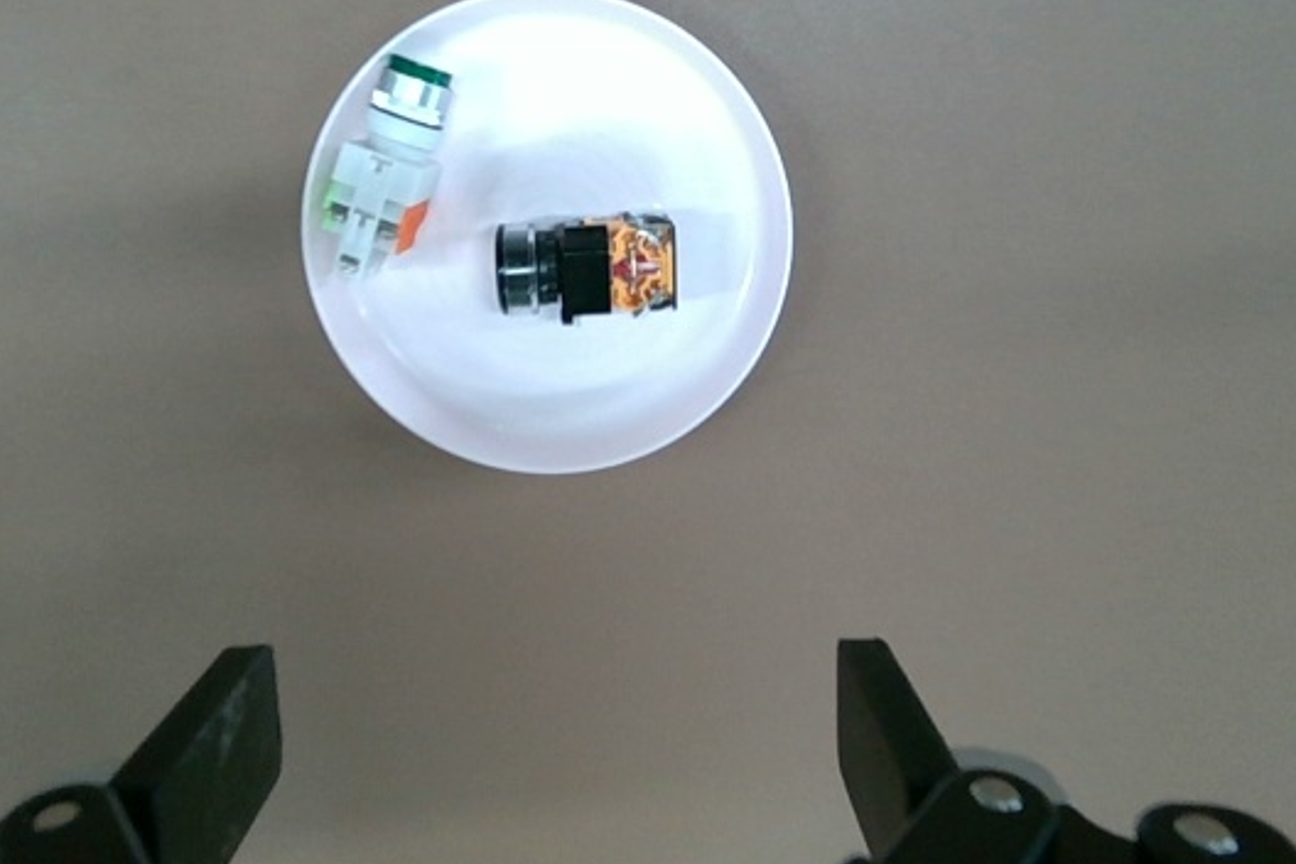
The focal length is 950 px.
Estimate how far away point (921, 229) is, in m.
0.374
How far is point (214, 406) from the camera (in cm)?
39.2
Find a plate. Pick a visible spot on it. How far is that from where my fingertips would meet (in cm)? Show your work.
Where the fingertips would meet: pixel (556, 659), depth: about 16.4 cm
Plate: pixel (590, 106), depth: about 36.2 cm
Ahead = object depth - fingertip depth = 36.2 - 16.4 = 19.8 cm
Right of the fingertips: about 0.0 cm
Down from the fingertips: about -13.8 cm
Distance = sqrt(ahead^2 + right^2 + down^2) = sqrt(19.8^2 + 0.0^2 + (-13.8)^2) = 24.1 cm
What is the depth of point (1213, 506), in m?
0.401
